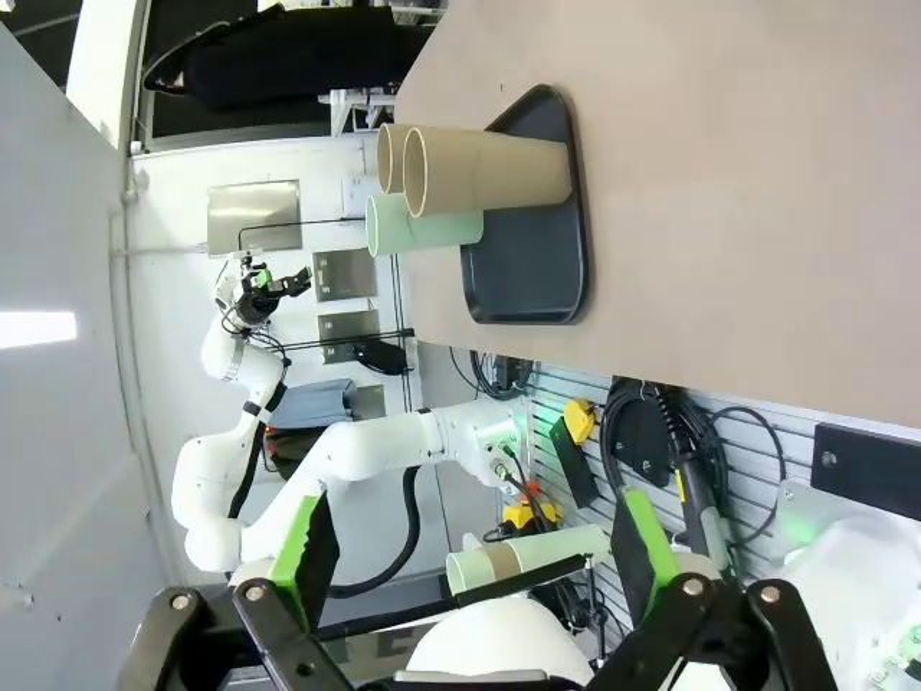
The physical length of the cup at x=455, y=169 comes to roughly 17 cm.
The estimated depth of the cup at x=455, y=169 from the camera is 44 cm.
